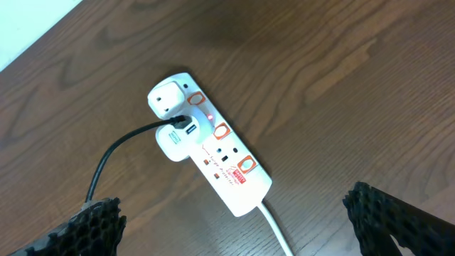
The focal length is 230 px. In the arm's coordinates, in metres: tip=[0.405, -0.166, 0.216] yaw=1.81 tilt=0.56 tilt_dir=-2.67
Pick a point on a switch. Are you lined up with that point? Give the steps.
Switch: pixel (222, 131)
Spot straight below the gripper: (248, 172)
Error right in the image ≈ -0.035 m
Error up in the image ≈ 0.053 m
Image right, in the arm's axes = (cos(yaw), sin(yaw)) = (cos(1.81), sin(1.81)) = (-0.237, 0.972)
Image up, in the arm's axes = (-sin(yaw), cos(yaw)) = (-0.972, -0.237)
Move = error right × image right + error up × image up = -0.035 × (-0.237, 0.972) + 0.053 × (-0.972, -0.237) = (-0.043, -0.047) m
New position = tip + move = (0.405, -0.166) + (-0.043, -0.047) = (0.362, -0.213) m
Length of the move = √((-0.043)² + (-0.047)²) = 0.064 m
Lined up (within 0.02 m)? 0.064 ≥ 0.02, so no
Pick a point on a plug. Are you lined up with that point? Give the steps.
Plug: pixel (174, 139)
Spot straight below the gripper: (248, 172)
Error right in the image ≈ -0.087 m
Error up in the image ≈ 0.039 m
Image right, in the arm's axes = (cos(yaw), sin(yaw)) = (cos(1.81), sin(1.81)) = (-0.237, 0.972)
Image up, in the arm's axes = (-sin(yaw), cos(yaw)) = (-0.972, -0.237)
Move = error right × image right + error up × image up = -0.087 × (-0.237, 0.972) + 0.039 × (-0.972, -0.237) = (-0.017, -0.094) m
New position = tip + move = (0.405, -0.166) + (-0.017, -0.094) = (0.388, -0.260) m
Length of the move = √((-0.017)² + (-0.094)²) = 0.096 m
Lined up (within 0.02 m)? 0.096 ≥ 0.02, so no
